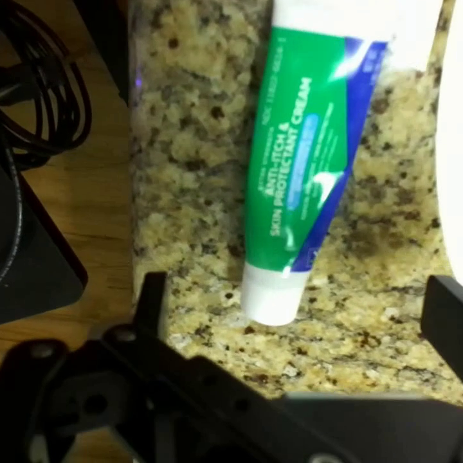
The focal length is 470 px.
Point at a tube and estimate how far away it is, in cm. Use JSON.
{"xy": [331, 33], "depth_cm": 14.0}
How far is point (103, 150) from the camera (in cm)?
108.8
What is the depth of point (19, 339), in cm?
144.5
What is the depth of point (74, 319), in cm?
137.4
